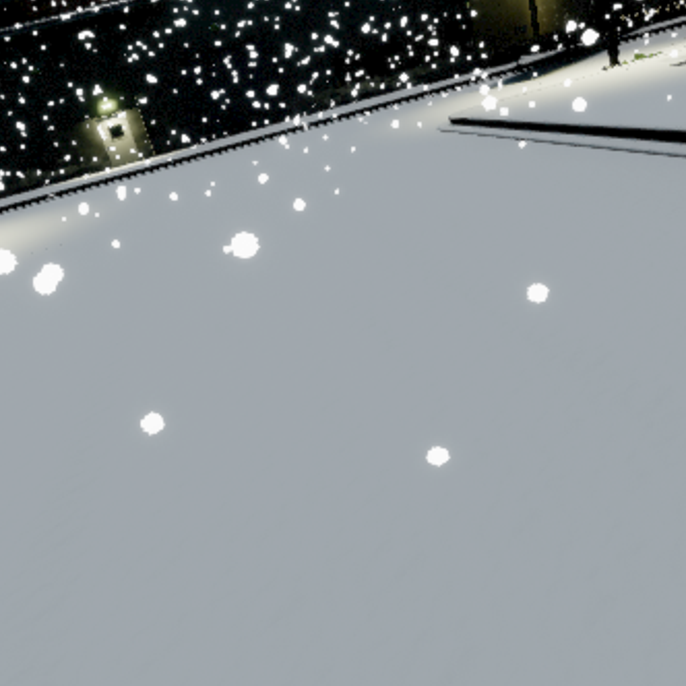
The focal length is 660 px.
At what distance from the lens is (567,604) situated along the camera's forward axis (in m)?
2.93

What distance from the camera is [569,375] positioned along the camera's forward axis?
467cm

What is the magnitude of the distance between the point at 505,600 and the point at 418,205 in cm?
832

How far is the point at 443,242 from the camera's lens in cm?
839

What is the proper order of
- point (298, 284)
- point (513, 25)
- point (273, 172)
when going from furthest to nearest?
1. point (513, 25)
2. point (273, 172)
3. point (298, 284)

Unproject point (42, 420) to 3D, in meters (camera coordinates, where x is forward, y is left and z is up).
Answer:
(6.22, 2.84, -0.72)

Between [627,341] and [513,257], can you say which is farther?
[513,257]

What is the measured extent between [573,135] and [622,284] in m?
7.67

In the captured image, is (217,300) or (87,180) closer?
(217,300)

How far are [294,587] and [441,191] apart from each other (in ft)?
29.2

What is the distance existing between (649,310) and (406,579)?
10.7ft

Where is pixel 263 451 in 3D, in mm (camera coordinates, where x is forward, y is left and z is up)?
(4717, 569, -764)

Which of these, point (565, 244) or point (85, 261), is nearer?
point (565, 244)

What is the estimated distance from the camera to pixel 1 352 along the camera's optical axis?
8636 mm

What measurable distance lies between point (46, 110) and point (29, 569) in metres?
34.1

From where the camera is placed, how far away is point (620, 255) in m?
6.56

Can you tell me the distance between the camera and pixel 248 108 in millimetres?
35108

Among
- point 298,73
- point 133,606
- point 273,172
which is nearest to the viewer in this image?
point 133,606

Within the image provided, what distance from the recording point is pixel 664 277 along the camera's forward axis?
228 inches

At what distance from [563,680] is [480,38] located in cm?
2696

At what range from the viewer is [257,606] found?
11.0 ft

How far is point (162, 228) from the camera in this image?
1453cm

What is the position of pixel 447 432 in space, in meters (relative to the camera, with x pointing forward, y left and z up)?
(4.37, -0.68, -0.58)
